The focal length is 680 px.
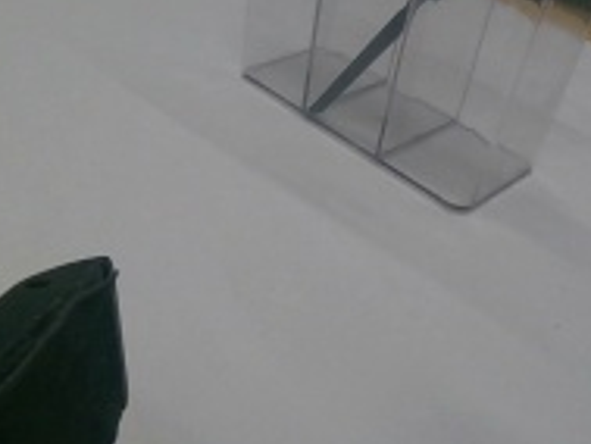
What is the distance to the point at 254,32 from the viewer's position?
295 mm

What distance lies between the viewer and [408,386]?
185mm

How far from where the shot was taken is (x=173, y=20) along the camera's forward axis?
1.127 feet

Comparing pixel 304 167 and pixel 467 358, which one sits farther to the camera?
pixel 304 167

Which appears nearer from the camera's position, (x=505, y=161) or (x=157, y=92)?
(x=505, y=161)

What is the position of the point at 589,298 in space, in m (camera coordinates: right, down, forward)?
(0.101, 0.026, 0.223)

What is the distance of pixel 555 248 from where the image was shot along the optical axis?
243mm

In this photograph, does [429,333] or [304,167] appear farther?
[304,167]

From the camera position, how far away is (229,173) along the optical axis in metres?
0.251

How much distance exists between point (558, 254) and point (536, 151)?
2.12 inches

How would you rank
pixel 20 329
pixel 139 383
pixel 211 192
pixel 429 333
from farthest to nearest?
pixel 211 192 → pixel 429 333 → pixel 139 383 → pixel 20 329

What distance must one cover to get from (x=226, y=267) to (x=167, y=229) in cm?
2.5

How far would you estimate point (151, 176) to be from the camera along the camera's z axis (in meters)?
0.244

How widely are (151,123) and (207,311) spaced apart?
0.331 ft

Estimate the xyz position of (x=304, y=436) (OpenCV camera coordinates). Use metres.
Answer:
(0.003, 0.054, 0.169)

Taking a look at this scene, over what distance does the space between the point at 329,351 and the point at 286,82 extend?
13.9 cm

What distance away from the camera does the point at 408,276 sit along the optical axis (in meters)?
0.220

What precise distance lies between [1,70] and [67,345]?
0.241 meters

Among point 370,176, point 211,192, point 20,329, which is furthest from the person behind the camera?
point 370,176

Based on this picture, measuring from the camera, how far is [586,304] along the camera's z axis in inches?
8.68

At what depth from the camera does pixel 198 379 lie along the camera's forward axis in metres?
0.179

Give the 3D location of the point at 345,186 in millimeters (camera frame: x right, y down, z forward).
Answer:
(19, -13, 255)

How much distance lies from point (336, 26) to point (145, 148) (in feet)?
0.277
